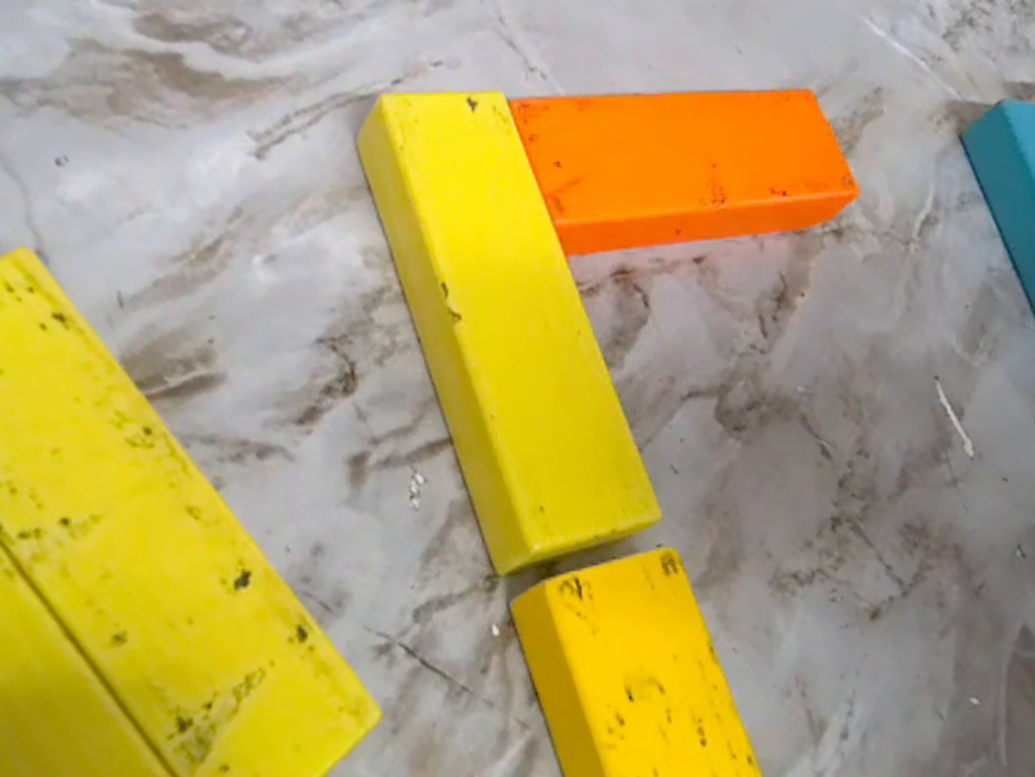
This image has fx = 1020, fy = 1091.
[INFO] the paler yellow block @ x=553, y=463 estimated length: 3.4 in
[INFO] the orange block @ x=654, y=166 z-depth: 8.6 in
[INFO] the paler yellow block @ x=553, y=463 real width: 1.2 in
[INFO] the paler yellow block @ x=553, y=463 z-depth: 7.1 in
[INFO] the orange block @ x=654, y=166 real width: 1.2 in
